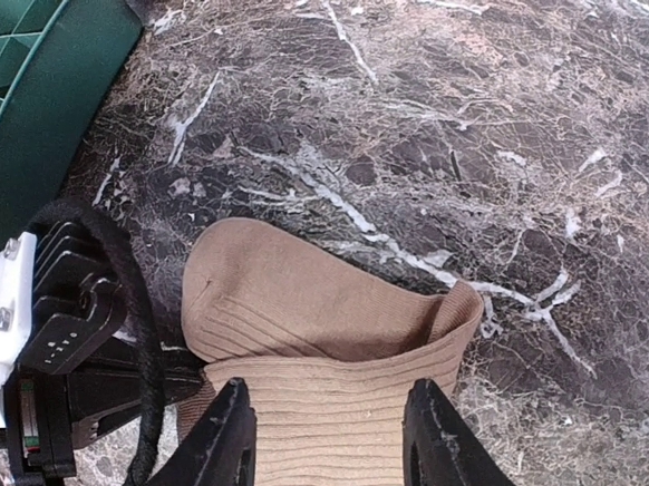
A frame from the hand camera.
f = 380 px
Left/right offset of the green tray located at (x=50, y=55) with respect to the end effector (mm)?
185 mm to the left
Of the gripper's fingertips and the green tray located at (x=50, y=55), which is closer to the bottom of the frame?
the gripper's fingertips
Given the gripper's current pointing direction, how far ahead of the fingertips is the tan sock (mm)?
81 mm
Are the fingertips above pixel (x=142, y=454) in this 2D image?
yes
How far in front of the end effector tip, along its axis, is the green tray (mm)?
178 mm
